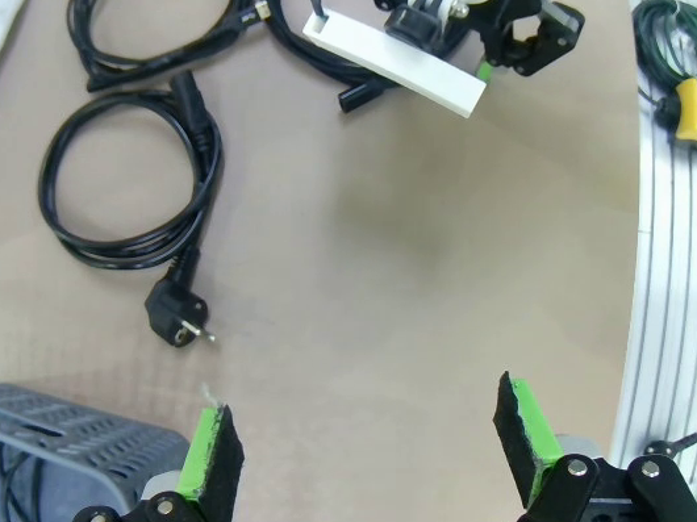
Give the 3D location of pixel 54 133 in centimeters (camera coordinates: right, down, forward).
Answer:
(-25.1, -11.1, 34.4)

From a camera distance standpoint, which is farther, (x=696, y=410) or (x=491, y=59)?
(x=696, y=410)

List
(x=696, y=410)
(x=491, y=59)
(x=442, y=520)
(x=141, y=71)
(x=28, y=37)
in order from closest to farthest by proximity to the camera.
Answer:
1. (x=491, y=59)
2. (x=442, y=520)
3. (x=141, y=71)
4. (x=28, y=37)
5. (x=696, y=410)

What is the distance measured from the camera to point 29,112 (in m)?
0.347

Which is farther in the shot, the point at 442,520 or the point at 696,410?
the point at 696,410

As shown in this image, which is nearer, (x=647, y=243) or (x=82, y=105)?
(x=82, y=105)

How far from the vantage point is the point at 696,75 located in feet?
1.555

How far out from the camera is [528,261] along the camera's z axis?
0.323 metres

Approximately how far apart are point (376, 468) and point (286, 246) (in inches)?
6.59

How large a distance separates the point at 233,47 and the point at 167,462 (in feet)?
1.000

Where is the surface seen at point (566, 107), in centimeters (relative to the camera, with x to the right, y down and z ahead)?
(16.9, -12.3, 33.5)

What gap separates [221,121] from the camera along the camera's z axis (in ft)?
1.113

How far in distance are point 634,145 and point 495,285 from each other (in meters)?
0.171

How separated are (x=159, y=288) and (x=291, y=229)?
9.9cm

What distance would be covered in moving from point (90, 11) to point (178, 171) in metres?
0.193

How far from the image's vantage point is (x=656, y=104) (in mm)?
470

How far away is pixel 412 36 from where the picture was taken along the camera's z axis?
0.171 meters

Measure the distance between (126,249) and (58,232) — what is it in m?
0.066

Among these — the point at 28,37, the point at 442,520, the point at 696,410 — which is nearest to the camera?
the point at 442,520

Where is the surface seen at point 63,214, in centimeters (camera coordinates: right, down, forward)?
(-22.9, -3.9, 33.6)

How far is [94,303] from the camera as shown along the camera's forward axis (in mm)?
328

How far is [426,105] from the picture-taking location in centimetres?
33.6

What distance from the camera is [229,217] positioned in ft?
1.087
